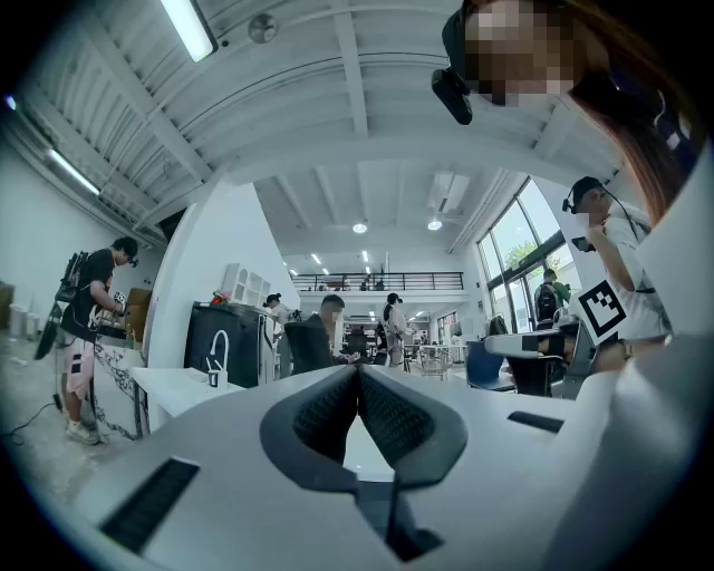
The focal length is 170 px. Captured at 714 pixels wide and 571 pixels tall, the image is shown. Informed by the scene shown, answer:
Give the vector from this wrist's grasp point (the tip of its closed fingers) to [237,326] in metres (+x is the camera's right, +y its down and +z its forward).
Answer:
(-0.966, 0.292, 1.070)

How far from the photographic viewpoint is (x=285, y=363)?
6.996ft

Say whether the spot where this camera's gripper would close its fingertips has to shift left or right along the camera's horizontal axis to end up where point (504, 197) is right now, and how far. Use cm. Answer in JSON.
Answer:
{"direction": "right", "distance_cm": 456.3}

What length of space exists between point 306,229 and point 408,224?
4.82m

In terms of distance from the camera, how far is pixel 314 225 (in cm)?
763.8

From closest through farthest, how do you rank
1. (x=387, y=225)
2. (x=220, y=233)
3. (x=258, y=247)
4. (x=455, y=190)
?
(x=220, y=233) → (x=258, y=247) → (x=455, y=190) → (x=387, y=225)

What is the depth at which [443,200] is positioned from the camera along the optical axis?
186.81 inches

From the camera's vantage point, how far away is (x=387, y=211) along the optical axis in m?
6.62

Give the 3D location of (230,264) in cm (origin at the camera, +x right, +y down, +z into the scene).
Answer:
(-217.5, -32.3, 253.2)

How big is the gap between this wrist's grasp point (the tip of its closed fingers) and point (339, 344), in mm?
6733

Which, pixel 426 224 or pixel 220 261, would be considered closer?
pixel 220 261

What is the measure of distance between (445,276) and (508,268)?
2.80m

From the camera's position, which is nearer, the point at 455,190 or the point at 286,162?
the point at 286,162

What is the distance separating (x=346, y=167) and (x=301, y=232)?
3909mm

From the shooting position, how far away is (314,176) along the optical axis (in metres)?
5.30

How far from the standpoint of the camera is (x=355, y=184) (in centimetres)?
562.6

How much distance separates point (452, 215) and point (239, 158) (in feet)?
23.54

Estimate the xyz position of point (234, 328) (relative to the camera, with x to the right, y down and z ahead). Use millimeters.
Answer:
(-970, 361, 1164)

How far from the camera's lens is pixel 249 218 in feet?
9.67

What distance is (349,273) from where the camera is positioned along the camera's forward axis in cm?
769.1

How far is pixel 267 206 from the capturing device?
618.1cm

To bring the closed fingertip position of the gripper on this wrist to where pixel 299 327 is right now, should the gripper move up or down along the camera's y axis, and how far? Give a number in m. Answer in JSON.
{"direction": "down", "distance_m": 0.302}

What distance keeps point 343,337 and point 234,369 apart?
19.128 ft

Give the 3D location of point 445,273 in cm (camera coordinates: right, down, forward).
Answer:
(395.8, -43.0, 695.6)

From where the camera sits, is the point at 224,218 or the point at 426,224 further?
the point at 426,224

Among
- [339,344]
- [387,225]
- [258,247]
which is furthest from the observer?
[387,225]

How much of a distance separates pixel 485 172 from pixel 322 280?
7.67 meters
